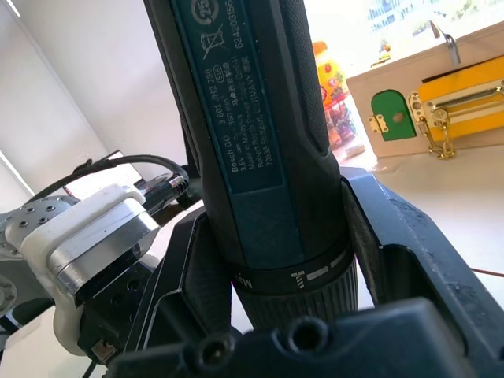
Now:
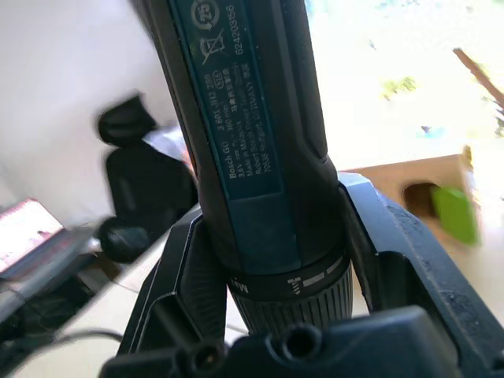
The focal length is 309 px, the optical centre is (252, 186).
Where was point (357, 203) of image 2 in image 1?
on the gripper
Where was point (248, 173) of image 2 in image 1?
moved
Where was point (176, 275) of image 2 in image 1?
on the gripper
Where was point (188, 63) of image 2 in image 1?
on the gripper
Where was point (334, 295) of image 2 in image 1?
on the gripper
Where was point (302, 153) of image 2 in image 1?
on the gripper
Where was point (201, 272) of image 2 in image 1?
on the gripper
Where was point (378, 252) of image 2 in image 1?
on the gripper
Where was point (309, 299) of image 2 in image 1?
on the gripper
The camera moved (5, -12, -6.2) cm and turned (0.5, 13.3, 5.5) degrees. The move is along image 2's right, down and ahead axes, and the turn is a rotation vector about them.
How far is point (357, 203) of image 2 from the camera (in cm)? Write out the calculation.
Same point in image 1: it moves with the camera, so can't triangulate
Estimated depth ≈ 6.8 cm
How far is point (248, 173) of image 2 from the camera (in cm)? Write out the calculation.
Same point in image 1: it moved, so can't triangulate
Estimated depth ≈ 6.7 cm
